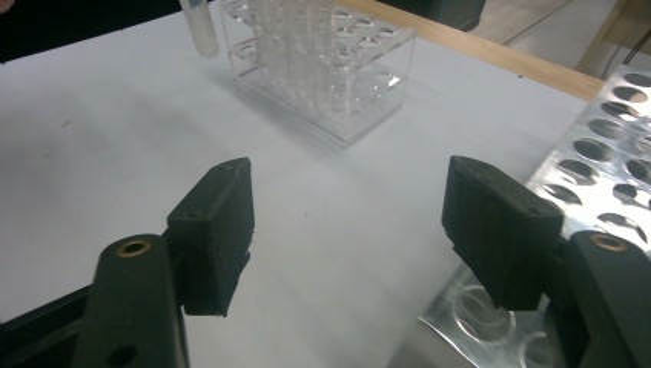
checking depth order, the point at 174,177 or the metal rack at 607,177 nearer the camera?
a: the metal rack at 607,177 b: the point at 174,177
a
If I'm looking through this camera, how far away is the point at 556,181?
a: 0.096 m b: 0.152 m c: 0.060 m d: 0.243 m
b
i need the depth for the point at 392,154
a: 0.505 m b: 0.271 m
b
